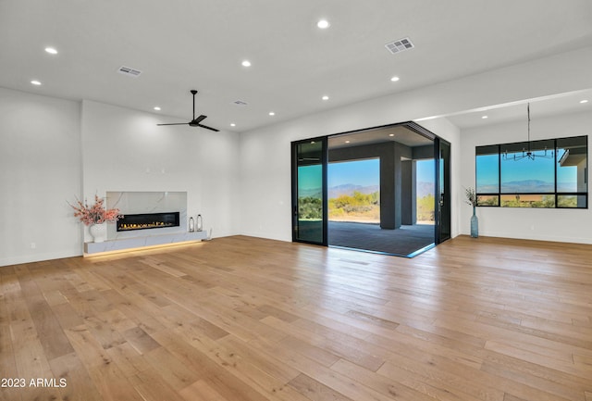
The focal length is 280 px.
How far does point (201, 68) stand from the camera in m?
4.67

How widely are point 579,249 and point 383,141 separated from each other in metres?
6.44

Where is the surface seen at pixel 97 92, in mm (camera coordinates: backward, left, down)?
(-5691, 3968, -2164)

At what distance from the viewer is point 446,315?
305 centimetres

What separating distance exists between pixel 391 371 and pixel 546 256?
5.56 metres

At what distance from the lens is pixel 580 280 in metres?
4.16

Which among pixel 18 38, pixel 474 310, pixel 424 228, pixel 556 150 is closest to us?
pixel 474 310

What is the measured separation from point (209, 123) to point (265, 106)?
2.41m

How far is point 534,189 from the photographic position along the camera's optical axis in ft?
25.7

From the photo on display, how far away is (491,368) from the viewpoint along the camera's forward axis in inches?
83.6

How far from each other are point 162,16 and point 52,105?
4.45m

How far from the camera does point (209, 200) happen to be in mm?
8672

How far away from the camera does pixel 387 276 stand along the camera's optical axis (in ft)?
14.8

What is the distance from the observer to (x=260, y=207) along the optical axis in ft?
28.7

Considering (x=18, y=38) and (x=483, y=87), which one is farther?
(x=483, y=87)

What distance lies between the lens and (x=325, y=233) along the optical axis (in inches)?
282

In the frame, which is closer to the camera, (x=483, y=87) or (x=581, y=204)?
(x=483, y=87)

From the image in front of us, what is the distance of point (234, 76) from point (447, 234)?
270 inches

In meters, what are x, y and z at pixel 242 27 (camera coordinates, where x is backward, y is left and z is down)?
(-3.55, 0.66, -2.16)

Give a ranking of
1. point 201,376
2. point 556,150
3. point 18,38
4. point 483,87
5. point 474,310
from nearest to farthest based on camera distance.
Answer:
point 201,376 < point 474,310 < point 18,38 < point 483,87 < point 556,150

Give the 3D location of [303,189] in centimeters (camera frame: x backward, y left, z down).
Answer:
(-767, -21, -30)

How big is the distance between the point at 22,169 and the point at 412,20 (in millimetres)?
7314

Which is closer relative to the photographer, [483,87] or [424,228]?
[483,87]
